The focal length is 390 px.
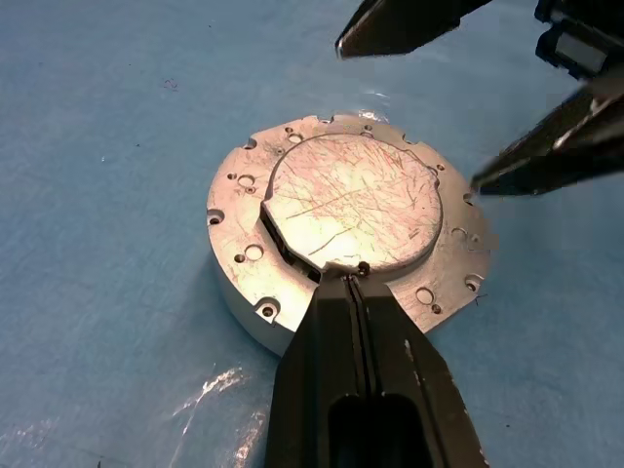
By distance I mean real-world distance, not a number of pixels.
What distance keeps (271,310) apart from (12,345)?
0.087m

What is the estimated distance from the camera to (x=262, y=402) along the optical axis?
123mm

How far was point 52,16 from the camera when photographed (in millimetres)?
209

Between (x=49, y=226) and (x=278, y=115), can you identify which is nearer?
(x=49, y=226)

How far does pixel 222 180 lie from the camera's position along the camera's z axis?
0.117m

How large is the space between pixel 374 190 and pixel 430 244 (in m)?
0.023

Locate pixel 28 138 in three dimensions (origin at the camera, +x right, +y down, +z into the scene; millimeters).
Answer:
(-122, -42, 163)

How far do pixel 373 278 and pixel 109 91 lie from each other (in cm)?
16.3

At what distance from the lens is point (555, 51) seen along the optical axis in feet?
0.452

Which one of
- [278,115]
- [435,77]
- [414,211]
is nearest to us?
[414,211]

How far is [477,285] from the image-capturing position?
0.112 m

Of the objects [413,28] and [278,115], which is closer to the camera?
[413,28]

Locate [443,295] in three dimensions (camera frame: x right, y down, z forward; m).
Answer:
(0.037, 0.017, 0.109)

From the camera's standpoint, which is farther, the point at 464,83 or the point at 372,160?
the point at 464,83

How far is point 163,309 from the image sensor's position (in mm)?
131

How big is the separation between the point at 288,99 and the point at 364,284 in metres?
0.141

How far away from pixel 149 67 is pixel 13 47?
66 millimetres

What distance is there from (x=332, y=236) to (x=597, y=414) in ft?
0.397

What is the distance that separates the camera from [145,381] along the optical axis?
4.69 inches

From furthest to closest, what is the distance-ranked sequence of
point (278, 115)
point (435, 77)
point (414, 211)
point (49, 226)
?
point (435, 77) → point (278, 115) → point (49, 226) → point (414, 211)

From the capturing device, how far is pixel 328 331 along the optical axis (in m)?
0.071

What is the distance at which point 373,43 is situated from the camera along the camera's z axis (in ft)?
0.413

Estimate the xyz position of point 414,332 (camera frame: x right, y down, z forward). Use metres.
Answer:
(0.018, 0.017, 0.070)
